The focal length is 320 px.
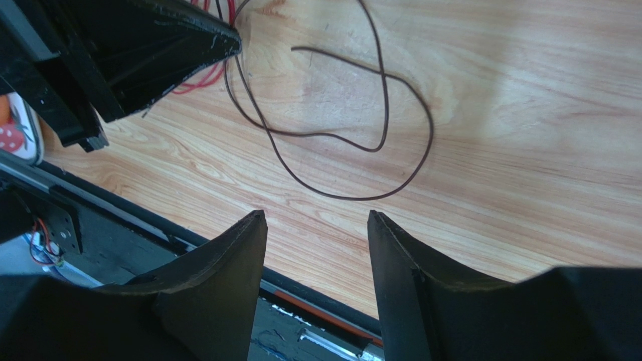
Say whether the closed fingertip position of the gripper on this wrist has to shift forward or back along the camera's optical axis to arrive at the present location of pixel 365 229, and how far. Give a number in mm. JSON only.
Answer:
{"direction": "forward", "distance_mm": 75}

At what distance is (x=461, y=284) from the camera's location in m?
0.062

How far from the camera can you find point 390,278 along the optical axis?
0.326 feet

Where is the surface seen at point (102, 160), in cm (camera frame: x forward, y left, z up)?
(32.8, 21.9, 2.0)

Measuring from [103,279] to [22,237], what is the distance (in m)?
0.168

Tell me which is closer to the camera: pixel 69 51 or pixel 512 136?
pixel 69 51

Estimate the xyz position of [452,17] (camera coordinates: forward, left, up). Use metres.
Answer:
(0.156, -0.066, 0.079)

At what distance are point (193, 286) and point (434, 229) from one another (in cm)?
16.9

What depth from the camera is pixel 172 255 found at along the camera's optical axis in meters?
0.337

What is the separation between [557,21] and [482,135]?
5.8 centimetres

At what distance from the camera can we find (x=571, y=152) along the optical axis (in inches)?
6.17

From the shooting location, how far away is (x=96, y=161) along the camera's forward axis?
0.334m

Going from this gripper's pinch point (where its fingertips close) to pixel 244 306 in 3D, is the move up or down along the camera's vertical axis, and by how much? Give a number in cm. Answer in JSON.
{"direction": "down", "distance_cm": 2.5}

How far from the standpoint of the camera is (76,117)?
13.8 centimetres

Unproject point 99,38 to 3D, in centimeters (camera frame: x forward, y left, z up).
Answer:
(14.3, 9.7, 6.3)

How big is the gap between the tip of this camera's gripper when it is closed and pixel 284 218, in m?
0.107

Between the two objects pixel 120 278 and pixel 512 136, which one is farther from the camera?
pixel 120 278

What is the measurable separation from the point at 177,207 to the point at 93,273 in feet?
0.762

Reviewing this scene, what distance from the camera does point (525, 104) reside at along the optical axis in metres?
0.157

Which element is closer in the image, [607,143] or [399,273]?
[399,273]

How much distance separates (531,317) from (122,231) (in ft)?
1.338

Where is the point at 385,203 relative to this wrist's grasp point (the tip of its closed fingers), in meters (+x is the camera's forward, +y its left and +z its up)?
(0.061, -0.046, 0.002)

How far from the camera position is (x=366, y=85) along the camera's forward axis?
0.612 feet

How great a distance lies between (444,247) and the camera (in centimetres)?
20.5

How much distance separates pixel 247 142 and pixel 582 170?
20.1cm

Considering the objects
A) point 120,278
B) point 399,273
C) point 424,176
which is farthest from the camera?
point 120,278

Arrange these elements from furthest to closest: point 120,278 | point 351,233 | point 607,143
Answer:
1. point 120,278
2. point 351,233
3. point 607,143
